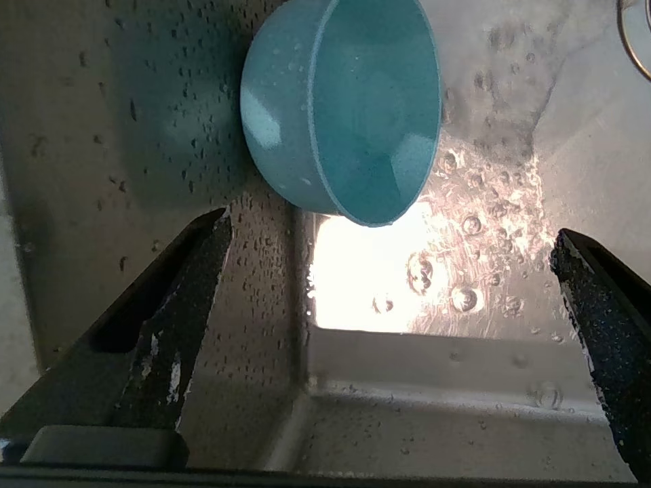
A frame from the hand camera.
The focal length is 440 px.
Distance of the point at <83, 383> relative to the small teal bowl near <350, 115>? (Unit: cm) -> 21.8 centimetres
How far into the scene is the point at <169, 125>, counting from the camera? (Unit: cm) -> 15.0 centimetres
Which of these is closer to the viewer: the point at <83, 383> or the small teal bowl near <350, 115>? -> the point at <83, 383>
